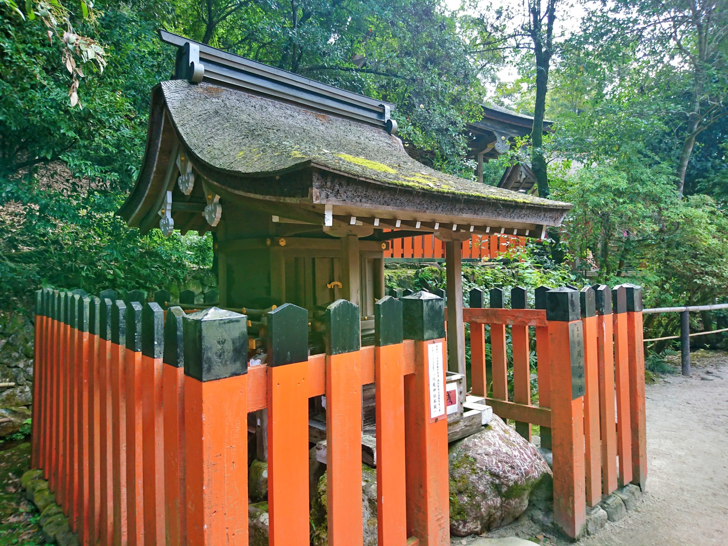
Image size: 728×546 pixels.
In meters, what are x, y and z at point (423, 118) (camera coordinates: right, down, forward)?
(1.40, -3.63, 9.48)

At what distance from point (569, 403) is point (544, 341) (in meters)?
0.98

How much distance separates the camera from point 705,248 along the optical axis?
7930 millimetres

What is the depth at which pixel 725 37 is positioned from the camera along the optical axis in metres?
9.95

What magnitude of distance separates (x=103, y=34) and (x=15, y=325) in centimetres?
441

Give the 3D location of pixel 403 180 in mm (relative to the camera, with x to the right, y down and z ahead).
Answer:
(281, -668, 2914)

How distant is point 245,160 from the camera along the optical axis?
294 cm

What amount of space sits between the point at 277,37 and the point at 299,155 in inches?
307

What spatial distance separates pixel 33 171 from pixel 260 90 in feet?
12.6

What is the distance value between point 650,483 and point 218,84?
18.6 feet

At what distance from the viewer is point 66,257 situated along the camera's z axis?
5.99 metres

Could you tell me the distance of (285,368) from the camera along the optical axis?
1415mm

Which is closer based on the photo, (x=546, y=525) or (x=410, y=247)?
(x=546, y=525)

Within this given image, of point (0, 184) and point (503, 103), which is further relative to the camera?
point (503, 103)

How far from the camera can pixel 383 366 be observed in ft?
5.57

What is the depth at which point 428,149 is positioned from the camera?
992cm

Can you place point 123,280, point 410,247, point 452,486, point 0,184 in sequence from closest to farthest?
point 452,486 → point 0,184 → point 123,280 → point 410,247

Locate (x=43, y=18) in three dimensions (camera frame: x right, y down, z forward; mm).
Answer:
(-1908, -1517, 2412)

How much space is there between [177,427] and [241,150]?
2.34 m

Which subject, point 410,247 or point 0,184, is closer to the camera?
point 0,184

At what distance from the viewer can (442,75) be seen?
10.2 meters

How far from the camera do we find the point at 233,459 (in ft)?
4.33

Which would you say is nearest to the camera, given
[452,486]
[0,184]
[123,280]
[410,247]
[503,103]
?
[452,486]
